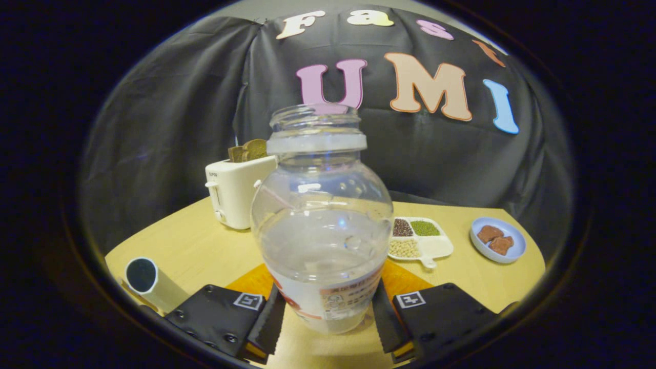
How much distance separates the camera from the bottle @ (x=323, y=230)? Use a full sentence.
The range from the camera to the bottle @ (x=323, y=230) is 6.5 cm.
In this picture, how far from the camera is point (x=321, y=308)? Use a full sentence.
The distance between the camera and point (x=321, y=308) comes out to 7.1 cm.
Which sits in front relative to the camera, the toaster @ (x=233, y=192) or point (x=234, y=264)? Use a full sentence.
Checking the toaster @ (x=233, y=192) against point (x=234, y=264), the one with less depth is point (x=234, y=264).
